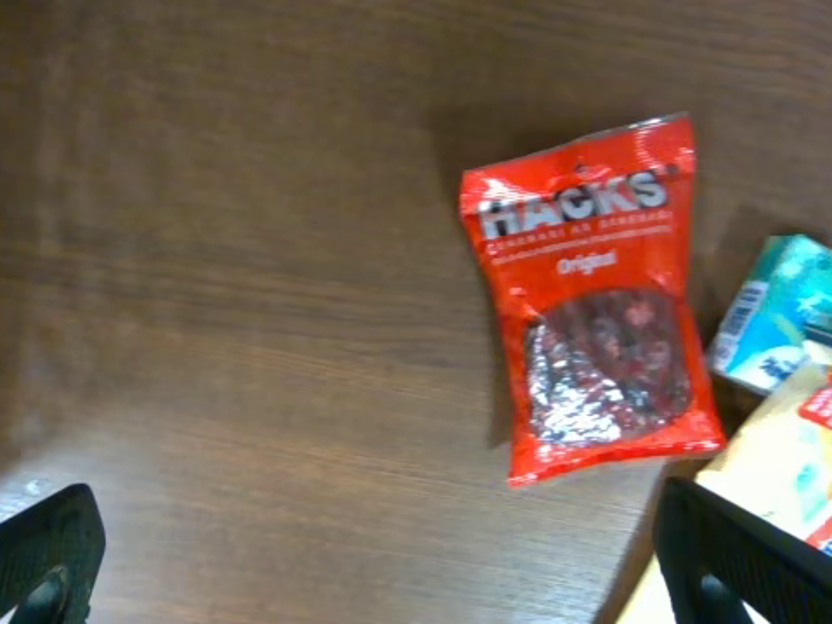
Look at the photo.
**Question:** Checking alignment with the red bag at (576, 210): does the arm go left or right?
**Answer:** right

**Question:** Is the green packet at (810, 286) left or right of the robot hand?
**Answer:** right

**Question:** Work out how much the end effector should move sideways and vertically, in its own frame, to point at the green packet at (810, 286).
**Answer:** 20.6 cm right, 3.4 cm down

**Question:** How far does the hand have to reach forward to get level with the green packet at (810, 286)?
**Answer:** around 17.6 cm

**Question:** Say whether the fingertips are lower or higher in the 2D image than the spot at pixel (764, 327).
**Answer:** lower

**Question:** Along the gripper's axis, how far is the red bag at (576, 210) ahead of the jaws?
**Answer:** around 18.4 cm

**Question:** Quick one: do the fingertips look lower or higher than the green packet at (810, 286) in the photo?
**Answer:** lower

